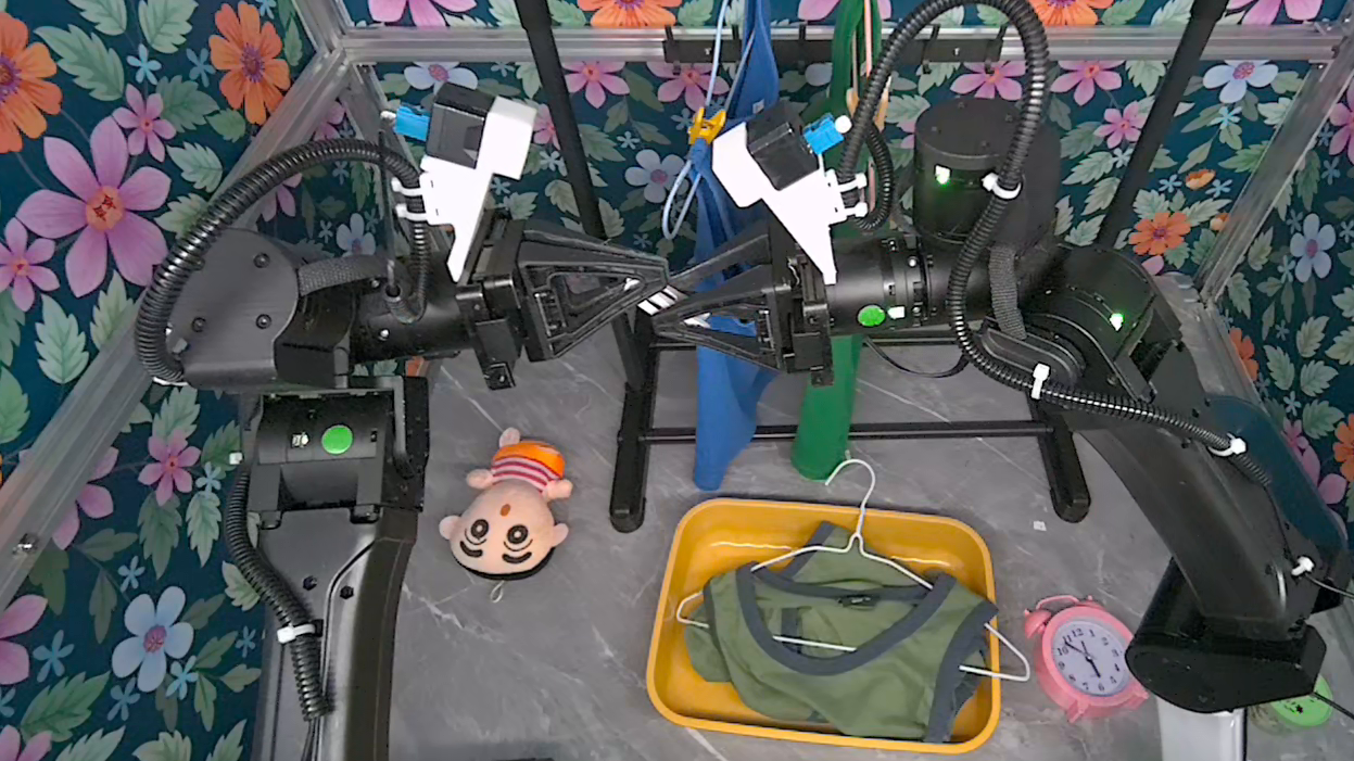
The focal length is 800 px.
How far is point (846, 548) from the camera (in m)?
0.87
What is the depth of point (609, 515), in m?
0.96
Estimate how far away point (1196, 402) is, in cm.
42.9
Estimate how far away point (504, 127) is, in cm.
38.3
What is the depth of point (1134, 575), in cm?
93.2
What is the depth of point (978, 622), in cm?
81.7
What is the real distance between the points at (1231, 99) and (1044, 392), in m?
0.84
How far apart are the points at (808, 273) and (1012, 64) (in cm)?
69.6
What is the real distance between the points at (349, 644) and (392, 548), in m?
0.05
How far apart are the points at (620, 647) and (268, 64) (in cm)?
73.8
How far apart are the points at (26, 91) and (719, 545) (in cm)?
73.2
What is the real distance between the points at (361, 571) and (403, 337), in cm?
12.2
